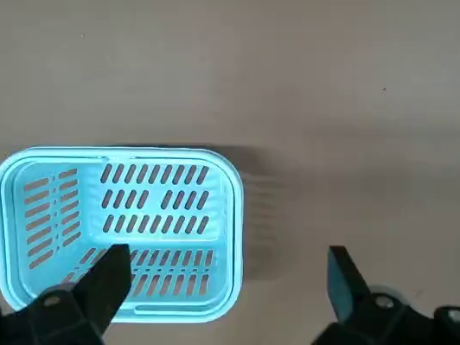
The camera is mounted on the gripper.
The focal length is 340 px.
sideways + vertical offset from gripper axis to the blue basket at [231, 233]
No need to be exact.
19 millimeters left and 103 millimeters down.
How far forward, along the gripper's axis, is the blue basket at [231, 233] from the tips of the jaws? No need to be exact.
270 millimeters.
